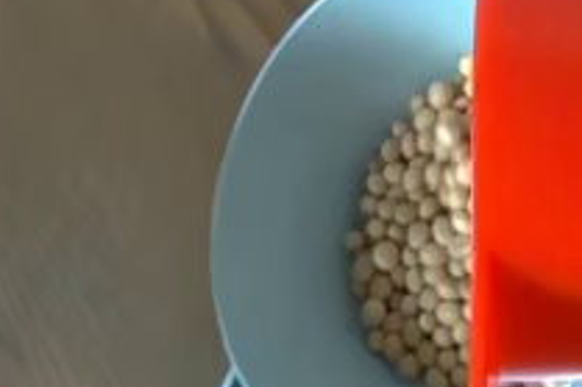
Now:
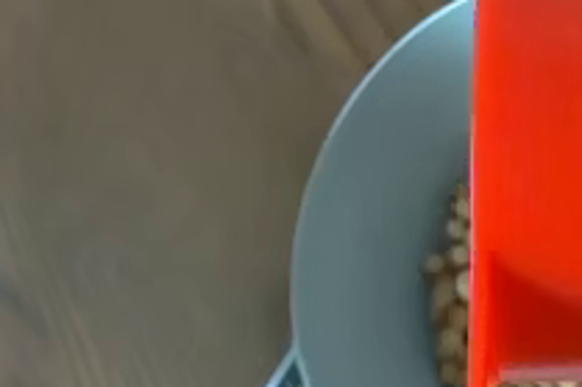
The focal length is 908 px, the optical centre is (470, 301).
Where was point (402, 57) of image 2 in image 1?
[294, 45]
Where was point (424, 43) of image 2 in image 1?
[313, 30]
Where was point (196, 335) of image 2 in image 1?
[160, 343]
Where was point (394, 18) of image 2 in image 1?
hidden
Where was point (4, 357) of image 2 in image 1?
out of view
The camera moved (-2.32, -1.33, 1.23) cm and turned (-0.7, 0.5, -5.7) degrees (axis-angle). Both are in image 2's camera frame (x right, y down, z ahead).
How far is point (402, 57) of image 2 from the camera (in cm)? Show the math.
Match in image 1: (294, 45)
Lens distortion: small
Without the rotation = (294, 45) rotated by (0.7, -0.5, 5.7) degrees = (312, 16)
Shift in x = 312 - 402 = -90 px
Pixels from centre = 312 - 470 = -158 px
Depth = (focal length * move right - pixels from centre * move ahead) / shift = (908 * (-2.32) - (-158) * 1.23) / (-90) = (-2106.56 - (-194.34)) / (-90) = -1912.22 / (-90) = 21.2 cm
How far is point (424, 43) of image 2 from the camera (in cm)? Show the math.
Match in image 1: (313, 30)
Lens distortion: small
Without the rotation = (313, 30) rotated by (0.7, -0.5, 5.7) degrees = (333, 3)
Shift in x = 333 - 424 = -91 px
Pixels from centre = 333 - 470 = -137 px
Depth = (focal length * move right - pixels from centre * move ahead) / shift = (908 * (-2.32) - (-137) * 1.23) / (-91) = (-2106.56 - (-168.51)) / (-91) = -1938.05 / (-91) = 21.3 cm
